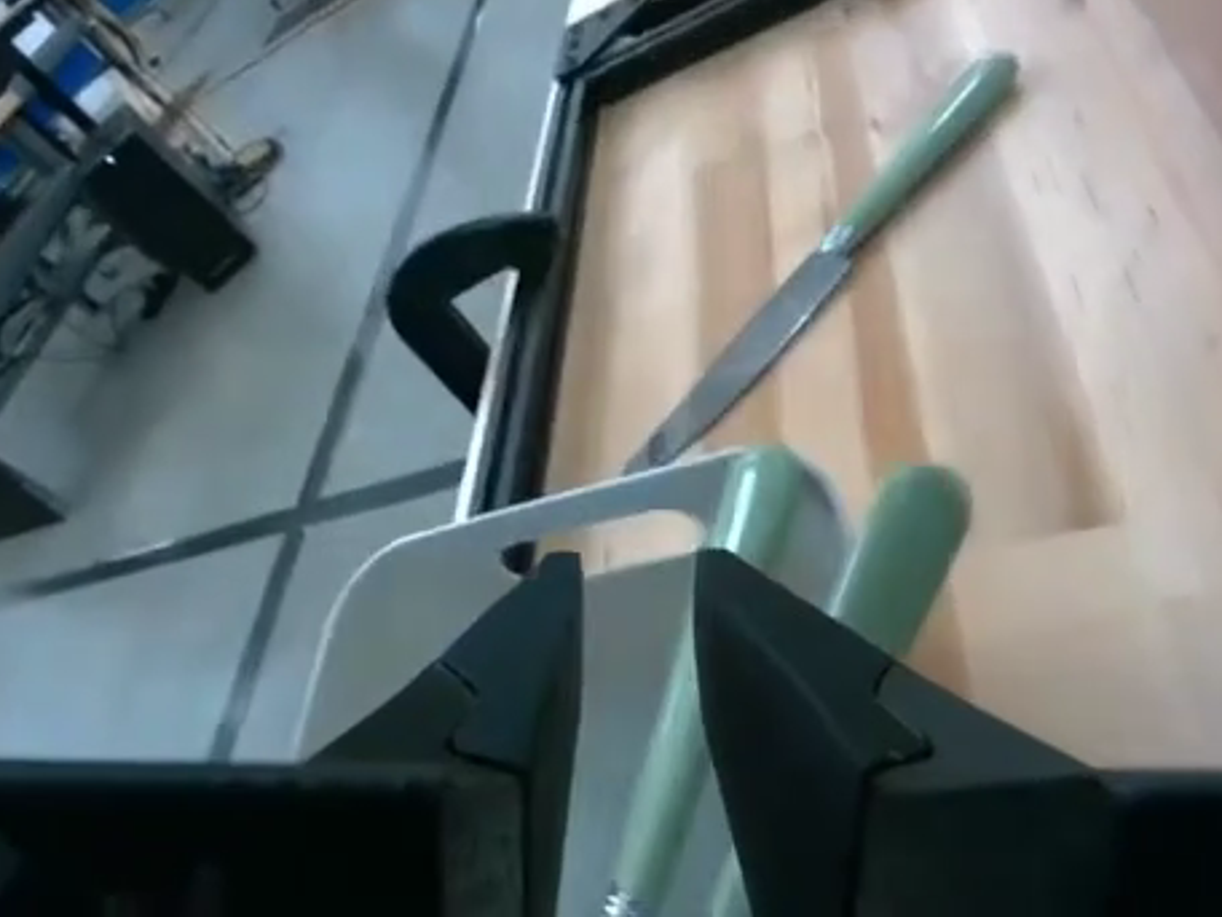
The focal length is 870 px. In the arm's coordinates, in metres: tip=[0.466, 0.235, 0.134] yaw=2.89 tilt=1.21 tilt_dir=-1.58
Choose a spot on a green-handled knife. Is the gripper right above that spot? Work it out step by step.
Green-handled knife: pixel (832, 248)
Spot straight below the gripper: (958, 902)
Error right in the picture ≈ 0.028 m, after correcting for the viewing angle (in raw pixels, the point is left of the landing spot)
Error up in the picture ≈ 0.220 m
Picture right, in the arm's axes = (cos(yaw), sin(yaw)) = (cos(2.89), sin(2.89)) = (-0.969, 0.249)
Picture up, in the arm's axes = (-sin(yaw), cos(yaw)) = (-0.249, -0.969)
Move = error right × picture right + error up × picture up = 0.028 × (-0.969, 0.249) + 0.220 × (-0.249, -0.969) = (-0.082, -0.206) m
Goal = tip + move = (0.466, 0.235) + (-0.082, -0.206) = (0.384, 0.029) m
Length of the move = √((-0.082)² + (-0.206)²) = 0.222 m
Lined up (within 0.02 m)? 0.222 ≥ 0.02, so no
